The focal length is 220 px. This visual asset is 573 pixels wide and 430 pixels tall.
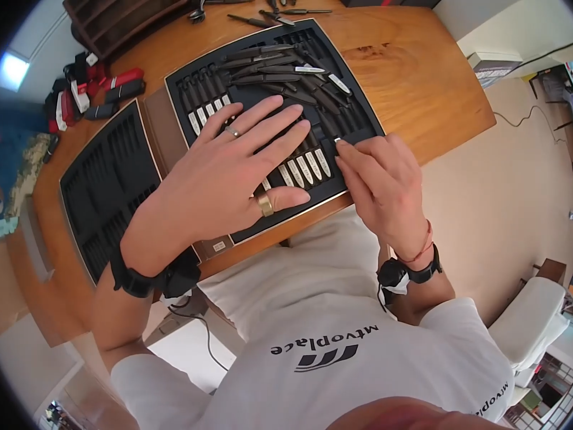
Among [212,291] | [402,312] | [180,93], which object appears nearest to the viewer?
[180,93]

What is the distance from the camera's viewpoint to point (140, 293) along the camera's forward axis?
17.9 centimetres

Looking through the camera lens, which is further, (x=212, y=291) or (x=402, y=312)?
(x=212, y=291)

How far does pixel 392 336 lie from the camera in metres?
0.225

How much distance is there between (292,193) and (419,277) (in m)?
0.225

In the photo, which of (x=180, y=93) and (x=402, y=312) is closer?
(x=180, y=93)

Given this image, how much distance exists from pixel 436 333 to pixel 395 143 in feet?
0.793

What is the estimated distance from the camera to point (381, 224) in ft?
0.697

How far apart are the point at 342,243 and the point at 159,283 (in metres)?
0.351

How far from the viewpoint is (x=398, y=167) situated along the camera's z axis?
19.0 centimetres

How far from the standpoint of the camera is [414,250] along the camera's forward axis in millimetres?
226

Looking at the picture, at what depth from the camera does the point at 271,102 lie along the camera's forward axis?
211mm

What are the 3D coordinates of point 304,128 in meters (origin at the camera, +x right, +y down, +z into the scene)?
(0.017, -0.091, 0.218)

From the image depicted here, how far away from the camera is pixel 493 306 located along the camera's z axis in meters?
1.031

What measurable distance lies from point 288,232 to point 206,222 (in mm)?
113

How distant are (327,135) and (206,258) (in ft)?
0.691

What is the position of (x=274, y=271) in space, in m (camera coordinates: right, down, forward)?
(-0.026, 0.116, 0.440)

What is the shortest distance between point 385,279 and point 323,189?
153 millimetres

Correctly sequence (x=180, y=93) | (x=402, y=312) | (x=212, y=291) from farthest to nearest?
(x=212, y=291) → (x=402, y=312) → (x=180, y=93)

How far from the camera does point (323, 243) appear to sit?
446 millimetres

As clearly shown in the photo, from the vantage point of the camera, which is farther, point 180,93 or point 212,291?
point 212,291

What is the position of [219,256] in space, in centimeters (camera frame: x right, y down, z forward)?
(-8.4, 5.1, 26.5)

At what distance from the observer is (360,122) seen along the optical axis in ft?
0.812
